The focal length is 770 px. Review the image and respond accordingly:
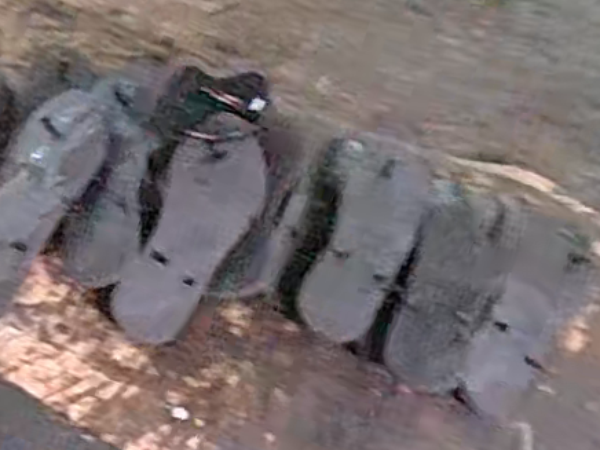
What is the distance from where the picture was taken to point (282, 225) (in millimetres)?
772

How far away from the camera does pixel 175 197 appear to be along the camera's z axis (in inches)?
28.36

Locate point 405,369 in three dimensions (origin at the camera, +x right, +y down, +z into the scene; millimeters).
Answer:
(92, 132, 706)

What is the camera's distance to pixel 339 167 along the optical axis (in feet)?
2.679

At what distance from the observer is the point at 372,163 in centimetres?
82.3

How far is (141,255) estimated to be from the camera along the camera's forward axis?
0.698 metres

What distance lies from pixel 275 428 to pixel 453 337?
17.9 cm

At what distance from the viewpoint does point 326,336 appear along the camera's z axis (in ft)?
2.386

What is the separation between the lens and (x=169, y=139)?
2.390 feet

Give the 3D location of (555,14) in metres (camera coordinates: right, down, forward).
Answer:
(0.338, -0.280, 1.179)

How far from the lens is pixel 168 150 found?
0.725 m

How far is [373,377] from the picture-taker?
2.307 ft

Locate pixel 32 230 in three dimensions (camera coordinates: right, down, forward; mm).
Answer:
(-236, 4, 655)
